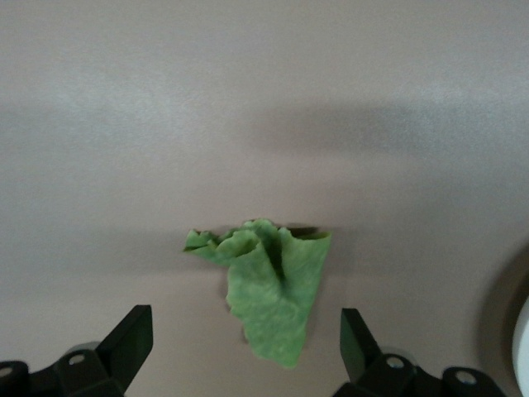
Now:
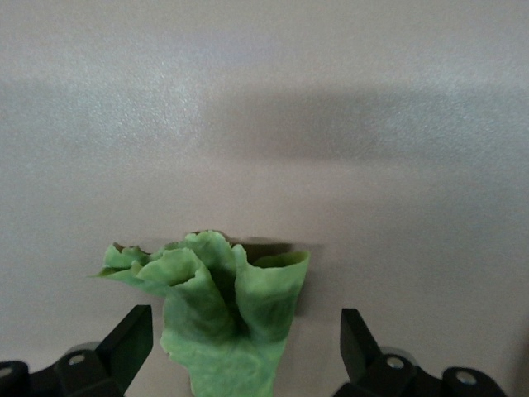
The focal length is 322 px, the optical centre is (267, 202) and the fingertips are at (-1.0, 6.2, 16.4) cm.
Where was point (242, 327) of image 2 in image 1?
[286, 284]
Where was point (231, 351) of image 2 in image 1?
[278, 301]
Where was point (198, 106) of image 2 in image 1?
[240, 119]
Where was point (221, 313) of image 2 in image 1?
[271, 274]
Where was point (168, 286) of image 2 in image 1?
[233, 257]
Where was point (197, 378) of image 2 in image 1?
[250, 326]
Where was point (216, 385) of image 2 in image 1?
[265, 328]
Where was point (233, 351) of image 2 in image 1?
[279, 301]
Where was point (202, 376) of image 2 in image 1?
[254, 324]
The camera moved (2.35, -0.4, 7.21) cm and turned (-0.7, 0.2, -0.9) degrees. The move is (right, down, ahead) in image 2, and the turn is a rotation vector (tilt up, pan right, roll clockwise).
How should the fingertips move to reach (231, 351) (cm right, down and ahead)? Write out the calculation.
In image 1: (278, 301)
Lens distortion: small
Without the rotation = (278, 301) rotated by (0.7, -0.2, 0.9) degrees = (275, 297)
Disparity in y = 297 − 351 = -54 px
Pixels from centre = 297 − 202 = 95 px
Depth = (focal length × move down − pixels from centre × move ahead) / disparity = (322 × (-0.4) − 95 × 7.21) / (-54) = (-128.8 − 684.95) / (-54) = -813.75 / (-54) = 15.1 cm
Right of the camera = (x − centre x) × depth / focal length = (231 − 267) × 15.1 / 322 = -1.7 cm
Down from the camera = (y − centre y) × depth / focal length = (351 − 202) × 15.1 / 322 = 7.0 cm
From the fingertips = (right, down, depth) − fingertips = (-1.7, 7.0, 15.1) − (-1.0, 6.2, 16.4) = (-0.7, 0.8, -1.3) cm
Would the fingertips close on that exact spot? yes
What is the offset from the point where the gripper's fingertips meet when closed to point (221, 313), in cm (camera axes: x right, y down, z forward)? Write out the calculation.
In image 1: (271, 274)
Lens distortion: small
Without the rotation = (271, 274) rotated by (0.7, -0.2, 0.9) degrees = (269, 270)
Disparity in x = 269 − 221 = 48 px
Pixels from centre = 269 − 267 = 2 px
Depth = (focal length × move right − pixels from centre × move ahead) / disparity = (322 × 2.35 − 2 × 7.21) / 48 = (756.7 − 14.42) / 48 = 742.28 / 48 = 15.5 cm
Right of the camera = (x − centre x) × depth / focal length = (221 − 267) × 15.5 / 322 = -2.2 cm
Down from the camera = (y − centre y) × depth / focal length = (313 − 202) × 15.5 / 322 = 5.3 cm
From the fingertips = (right, down, depth) − fingertips = (-2.2, 5.3, 15.5) − (-1.0, 6.2, 16.4) = (-1.2, -0.9, -0.9) cm
Would the fingertips close on that exact spot? yes
